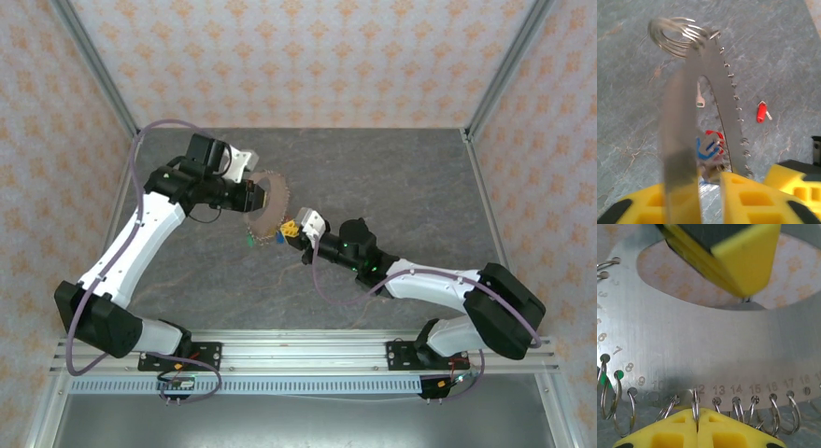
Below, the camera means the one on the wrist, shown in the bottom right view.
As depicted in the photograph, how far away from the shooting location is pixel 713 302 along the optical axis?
0.792 metres

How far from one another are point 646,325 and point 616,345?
18mm

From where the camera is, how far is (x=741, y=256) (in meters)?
0.101

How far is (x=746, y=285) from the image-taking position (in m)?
0.115

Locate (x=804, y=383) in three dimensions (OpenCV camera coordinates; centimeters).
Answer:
(4.9, 2.4, 11.3)

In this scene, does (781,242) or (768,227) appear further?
(781,242)

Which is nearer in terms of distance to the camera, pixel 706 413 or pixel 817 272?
pixel 706 413

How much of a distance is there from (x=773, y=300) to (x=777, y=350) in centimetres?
68.2

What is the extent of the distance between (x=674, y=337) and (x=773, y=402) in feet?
0.193

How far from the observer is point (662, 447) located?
0.234 feet

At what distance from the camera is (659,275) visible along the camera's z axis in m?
0.638

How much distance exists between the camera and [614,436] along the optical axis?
11.59 inches

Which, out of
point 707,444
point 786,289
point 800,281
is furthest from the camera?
point 786,289

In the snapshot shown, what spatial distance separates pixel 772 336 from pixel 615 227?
0.554 meters

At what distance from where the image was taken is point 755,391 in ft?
0.360

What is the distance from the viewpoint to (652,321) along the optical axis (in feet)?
0.367

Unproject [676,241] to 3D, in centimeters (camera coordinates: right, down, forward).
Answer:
(-1.7, -5.1, 11.7)

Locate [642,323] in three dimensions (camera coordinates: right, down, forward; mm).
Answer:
(-34, -7, 110)

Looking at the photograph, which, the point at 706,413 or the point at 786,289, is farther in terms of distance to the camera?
the point at 786,289

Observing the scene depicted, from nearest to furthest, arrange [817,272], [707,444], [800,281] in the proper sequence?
[707,444], [817,272], [800,281]

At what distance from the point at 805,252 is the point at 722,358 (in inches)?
25.11

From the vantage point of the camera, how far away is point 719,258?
97 mm

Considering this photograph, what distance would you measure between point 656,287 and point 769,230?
59.5cm
